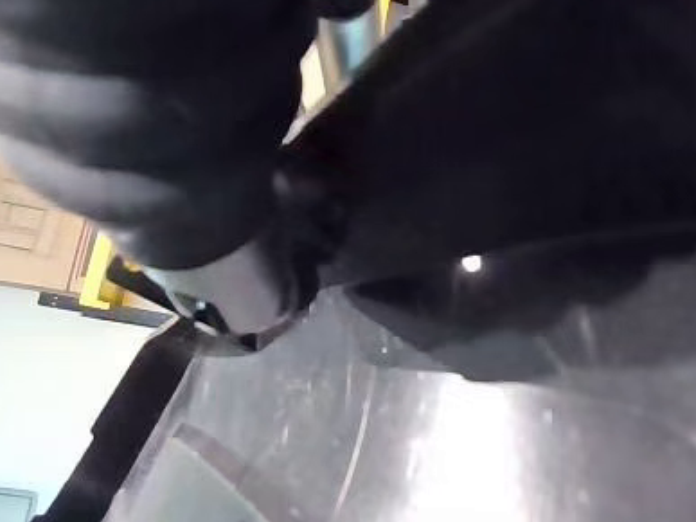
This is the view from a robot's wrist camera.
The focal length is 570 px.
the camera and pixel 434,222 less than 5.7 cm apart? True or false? false
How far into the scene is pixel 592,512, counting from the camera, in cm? 9.9 cm
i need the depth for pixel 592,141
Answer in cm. 9.9 cm
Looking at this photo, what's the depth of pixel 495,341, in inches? 4.8 in
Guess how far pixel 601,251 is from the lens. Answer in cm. 11.3 cm
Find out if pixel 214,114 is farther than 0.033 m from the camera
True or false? true
